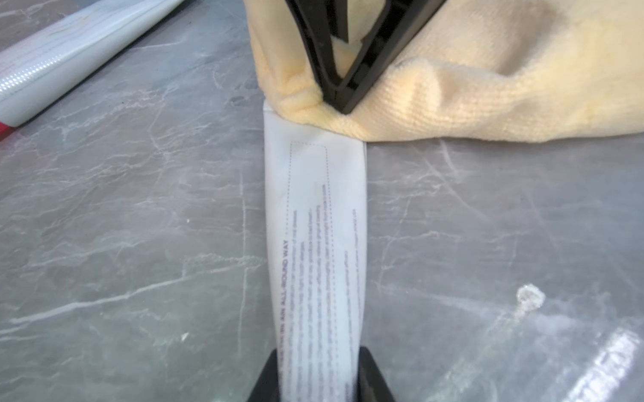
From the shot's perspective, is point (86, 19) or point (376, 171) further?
point (86, 19)

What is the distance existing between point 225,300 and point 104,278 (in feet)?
0.197

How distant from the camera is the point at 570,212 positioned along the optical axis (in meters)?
0.107

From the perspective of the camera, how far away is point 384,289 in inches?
4.23

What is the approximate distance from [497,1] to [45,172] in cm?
24.2

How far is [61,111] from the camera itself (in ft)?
0.590

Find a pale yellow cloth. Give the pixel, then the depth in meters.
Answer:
(497,82), 0.103 meters

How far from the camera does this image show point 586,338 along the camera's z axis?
0.092 m

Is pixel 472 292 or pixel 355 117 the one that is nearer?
pixel 472 292

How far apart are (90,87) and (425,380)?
0.781 feet

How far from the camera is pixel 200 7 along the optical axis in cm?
19.7

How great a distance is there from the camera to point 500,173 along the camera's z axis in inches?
4.62

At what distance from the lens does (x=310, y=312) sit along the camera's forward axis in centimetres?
9.8

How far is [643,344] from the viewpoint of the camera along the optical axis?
8.9 cm

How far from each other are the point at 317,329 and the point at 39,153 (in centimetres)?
19.1

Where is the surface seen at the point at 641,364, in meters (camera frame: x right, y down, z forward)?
(0.097, 0.047, 0.087)

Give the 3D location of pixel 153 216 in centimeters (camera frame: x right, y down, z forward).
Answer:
(-8.0, 0.7, 13.6)

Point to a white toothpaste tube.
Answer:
[315,237]

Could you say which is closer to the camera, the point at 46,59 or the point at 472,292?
the point at 472,292
